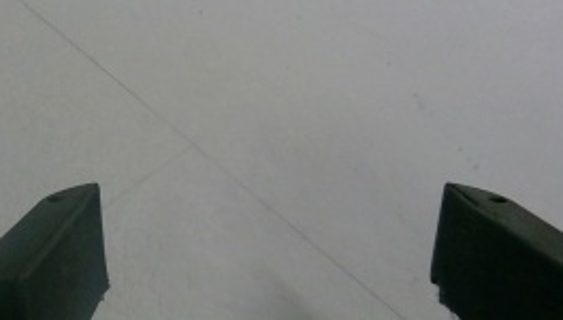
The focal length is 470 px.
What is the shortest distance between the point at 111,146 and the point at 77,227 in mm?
103

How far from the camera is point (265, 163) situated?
179 millimetres

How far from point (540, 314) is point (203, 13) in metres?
0.204

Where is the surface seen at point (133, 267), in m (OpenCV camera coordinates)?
(-0.049, 0.035, 0.147)

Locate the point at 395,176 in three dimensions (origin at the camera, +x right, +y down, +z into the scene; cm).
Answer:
(4.3, 0.6, 18.2)

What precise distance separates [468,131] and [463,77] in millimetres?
33

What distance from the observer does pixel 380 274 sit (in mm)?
155

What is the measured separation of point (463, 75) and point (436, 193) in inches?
2.78

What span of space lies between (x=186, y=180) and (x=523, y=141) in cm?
13.6

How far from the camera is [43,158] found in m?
0.170

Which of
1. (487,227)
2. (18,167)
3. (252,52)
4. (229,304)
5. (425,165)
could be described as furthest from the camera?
(252,52)

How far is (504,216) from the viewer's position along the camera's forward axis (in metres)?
0.086

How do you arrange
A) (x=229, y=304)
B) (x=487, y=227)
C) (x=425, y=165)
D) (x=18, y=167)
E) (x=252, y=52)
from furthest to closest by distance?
(x=252, y=52) > (x=425, y=165) > (x=18, y=167) > (x=229, y=304) > (x=487, y=227)

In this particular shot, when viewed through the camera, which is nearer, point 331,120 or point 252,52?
point 331,120

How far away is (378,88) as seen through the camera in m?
0.211

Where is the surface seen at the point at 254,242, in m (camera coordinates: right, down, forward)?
(-0.009, 0.028, 0.158)

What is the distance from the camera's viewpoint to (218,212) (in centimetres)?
16.4

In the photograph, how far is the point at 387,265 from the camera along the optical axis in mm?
158

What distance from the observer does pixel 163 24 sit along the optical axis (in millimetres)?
228

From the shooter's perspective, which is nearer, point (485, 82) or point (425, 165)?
point (425, 165)

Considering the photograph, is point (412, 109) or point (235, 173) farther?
point (412, 109)

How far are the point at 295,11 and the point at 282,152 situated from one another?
0.093 meters

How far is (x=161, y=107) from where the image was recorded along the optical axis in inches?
7.56
